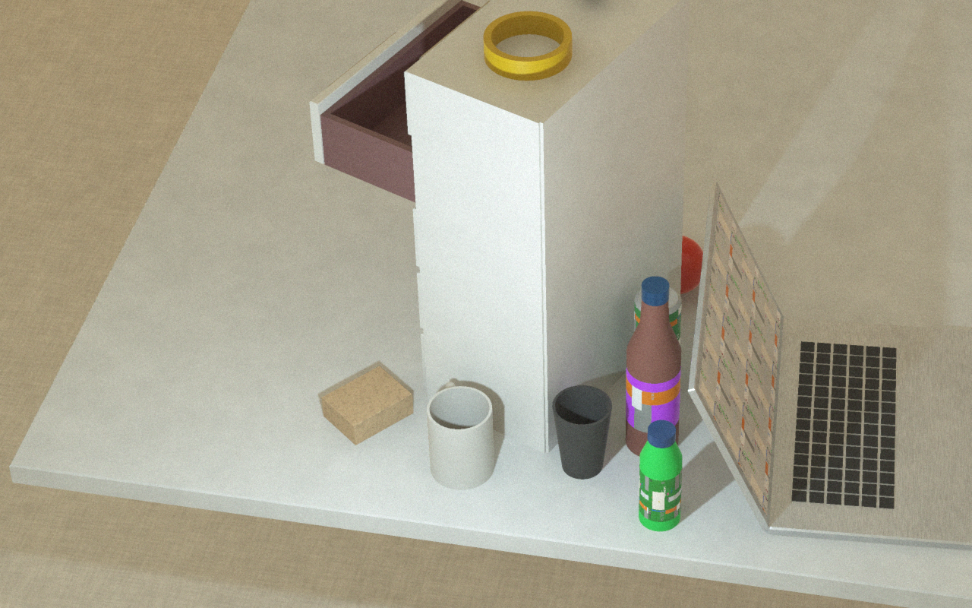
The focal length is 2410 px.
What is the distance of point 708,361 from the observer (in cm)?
255.4

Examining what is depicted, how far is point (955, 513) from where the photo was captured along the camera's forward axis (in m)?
2.614

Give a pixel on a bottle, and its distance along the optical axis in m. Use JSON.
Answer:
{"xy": [660, 478], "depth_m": 2.570}

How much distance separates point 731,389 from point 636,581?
857mm

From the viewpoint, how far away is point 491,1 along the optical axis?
260.1 centimetres

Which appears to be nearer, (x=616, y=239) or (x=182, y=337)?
(x=616, y=239)

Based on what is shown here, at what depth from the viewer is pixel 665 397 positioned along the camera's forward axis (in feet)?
8.693

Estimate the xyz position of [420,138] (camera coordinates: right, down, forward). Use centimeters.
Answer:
(-6.9, -17.4, 253.9)

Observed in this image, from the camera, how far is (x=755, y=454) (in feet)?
8.618

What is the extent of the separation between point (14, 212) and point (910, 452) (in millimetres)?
1918

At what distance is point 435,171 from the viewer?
8.382 ft

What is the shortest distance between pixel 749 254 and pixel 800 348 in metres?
0.128

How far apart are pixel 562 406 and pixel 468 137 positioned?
1.155ft

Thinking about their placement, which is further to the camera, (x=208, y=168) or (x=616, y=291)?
(x=208, y=168)

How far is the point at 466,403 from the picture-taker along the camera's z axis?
2687 millimetres

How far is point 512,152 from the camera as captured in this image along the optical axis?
2.466 m

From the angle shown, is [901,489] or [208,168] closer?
[901,489]

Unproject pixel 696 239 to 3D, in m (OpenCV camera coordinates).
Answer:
(0.263, -0.080, 3.000)
